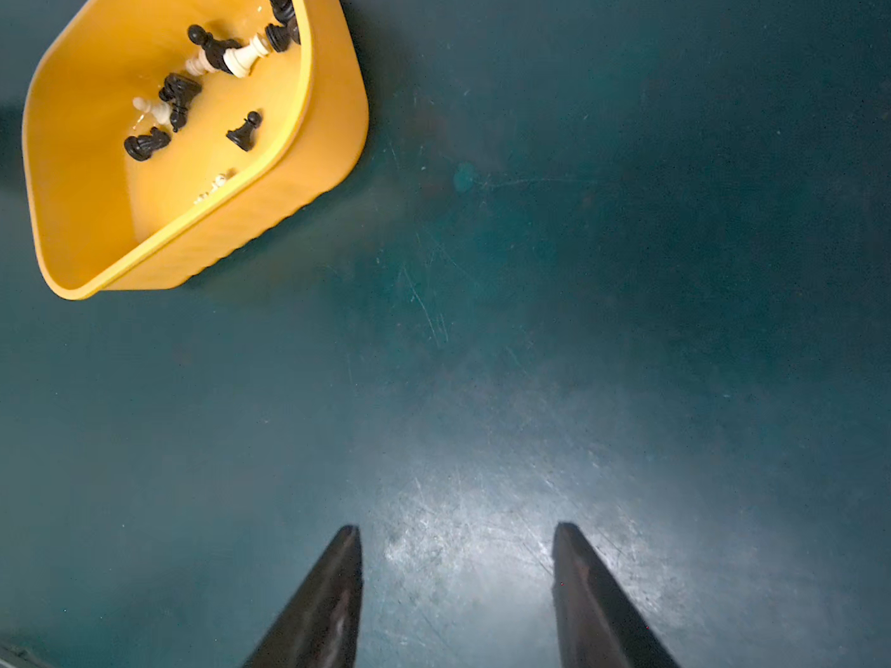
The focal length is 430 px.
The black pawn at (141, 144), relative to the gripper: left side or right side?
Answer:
My answer: left.
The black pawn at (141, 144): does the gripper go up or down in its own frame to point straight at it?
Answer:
You'd move up.
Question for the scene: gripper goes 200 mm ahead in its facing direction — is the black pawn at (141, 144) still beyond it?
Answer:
Yep
